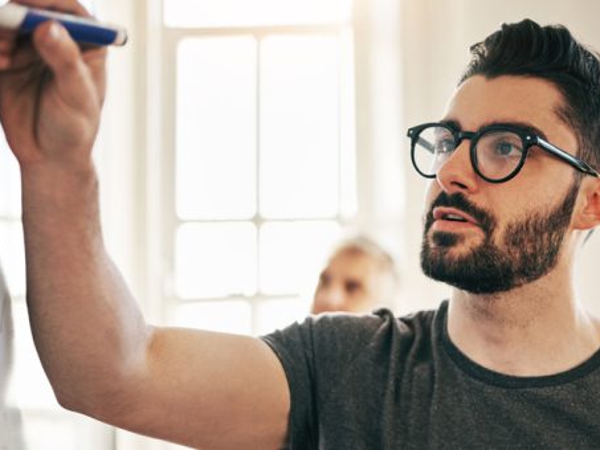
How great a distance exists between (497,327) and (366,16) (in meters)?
1.76

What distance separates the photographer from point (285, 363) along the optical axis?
1269 millimetres

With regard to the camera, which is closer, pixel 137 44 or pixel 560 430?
pixel 560 430

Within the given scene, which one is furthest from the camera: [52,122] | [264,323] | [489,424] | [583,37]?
[264,323]

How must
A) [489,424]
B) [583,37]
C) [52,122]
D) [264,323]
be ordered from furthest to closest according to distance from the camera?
[264,323] > [583,37] > [489,424] > [52,122]

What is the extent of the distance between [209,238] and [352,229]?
34 centimetres

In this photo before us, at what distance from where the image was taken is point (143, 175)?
295 cm

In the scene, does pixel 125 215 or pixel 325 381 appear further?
pixel 125 215

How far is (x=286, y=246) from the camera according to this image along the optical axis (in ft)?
10.0

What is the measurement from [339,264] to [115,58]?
68 cm

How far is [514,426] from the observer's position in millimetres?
1300

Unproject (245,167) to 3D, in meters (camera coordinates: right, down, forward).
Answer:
(-0.13, -0.14, 3.08)

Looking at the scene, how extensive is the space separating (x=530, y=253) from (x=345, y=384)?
10.4 inches

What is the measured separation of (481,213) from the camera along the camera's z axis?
140 centimetres

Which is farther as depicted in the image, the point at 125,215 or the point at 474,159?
the point at 125,215

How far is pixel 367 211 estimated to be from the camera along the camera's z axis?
301 cm

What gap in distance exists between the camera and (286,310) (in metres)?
3.02

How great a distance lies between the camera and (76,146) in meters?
0.90

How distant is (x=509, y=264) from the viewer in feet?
4.52

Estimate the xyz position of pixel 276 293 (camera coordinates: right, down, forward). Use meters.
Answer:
(-0.05, 0.16, 3.03)

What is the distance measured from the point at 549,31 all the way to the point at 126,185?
154 cm

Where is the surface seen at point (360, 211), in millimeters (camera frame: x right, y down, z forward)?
(143, -33, 3018)

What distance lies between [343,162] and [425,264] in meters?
1.68
